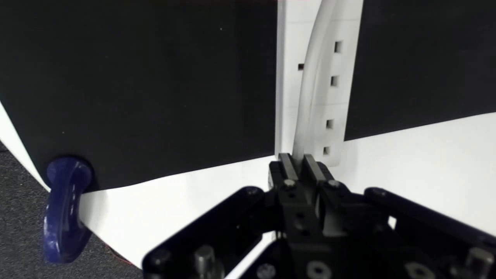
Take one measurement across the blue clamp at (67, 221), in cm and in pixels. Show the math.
Real size ≈ 8.7 cm
Edges: (66, 263), (69, 157)
Size in the image = √((69 − 66)² + (263 − 157)²) = 106 px
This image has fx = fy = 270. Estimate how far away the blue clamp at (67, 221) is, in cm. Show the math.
Distance from the camera = focal length × real size ÷ size in the image = 270 × 8.7 ÷ 106 = 22.2 cm
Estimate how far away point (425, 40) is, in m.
0.207
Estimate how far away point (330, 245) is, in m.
0.082
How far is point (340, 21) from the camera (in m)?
0.167
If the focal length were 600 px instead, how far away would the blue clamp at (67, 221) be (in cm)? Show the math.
Distance from the camera = focal length × real size ÷ size in the image = 600 × 8.7 ÷ 106 = 49.2 cm
